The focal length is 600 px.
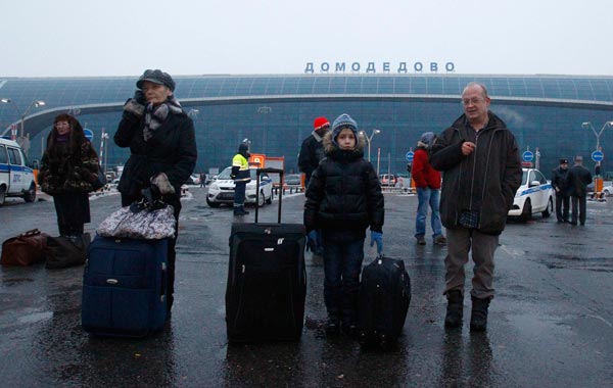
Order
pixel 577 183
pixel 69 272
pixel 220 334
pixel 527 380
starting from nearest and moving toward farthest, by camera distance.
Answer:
pixel 527 380, pixel 220 334, pixel 69 272, pixel 577 183

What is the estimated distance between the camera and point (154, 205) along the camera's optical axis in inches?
175

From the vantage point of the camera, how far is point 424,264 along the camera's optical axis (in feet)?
25.5

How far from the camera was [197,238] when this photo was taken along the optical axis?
1021 cm

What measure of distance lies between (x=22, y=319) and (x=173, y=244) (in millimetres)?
1372

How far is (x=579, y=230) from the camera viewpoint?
1347cm

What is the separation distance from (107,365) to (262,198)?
50.9ft

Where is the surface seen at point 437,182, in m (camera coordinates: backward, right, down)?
(-9.77, 2.13, -0.19)

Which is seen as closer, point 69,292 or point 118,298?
point 118,298

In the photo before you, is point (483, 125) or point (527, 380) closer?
point (527, 380)

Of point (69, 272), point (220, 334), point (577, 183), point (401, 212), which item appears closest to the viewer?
point (220, 334)

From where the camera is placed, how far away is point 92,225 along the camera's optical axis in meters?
11.9

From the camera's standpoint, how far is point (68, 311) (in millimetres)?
5059

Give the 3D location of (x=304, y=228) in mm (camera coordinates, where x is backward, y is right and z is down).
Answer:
(-4281, -11, 243)

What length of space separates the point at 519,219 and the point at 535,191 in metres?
0.85

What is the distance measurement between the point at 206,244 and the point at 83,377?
19.5 ft

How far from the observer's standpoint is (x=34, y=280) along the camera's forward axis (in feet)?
20.8

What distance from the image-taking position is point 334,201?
177 inches

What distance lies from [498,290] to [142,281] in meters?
3.80

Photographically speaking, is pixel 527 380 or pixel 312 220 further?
pixel 312 220

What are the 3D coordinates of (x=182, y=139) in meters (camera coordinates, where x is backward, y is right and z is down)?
(-4.71, -0.97, -0.43)

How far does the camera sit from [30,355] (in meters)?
3.92

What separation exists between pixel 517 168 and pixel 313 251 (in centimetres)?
375
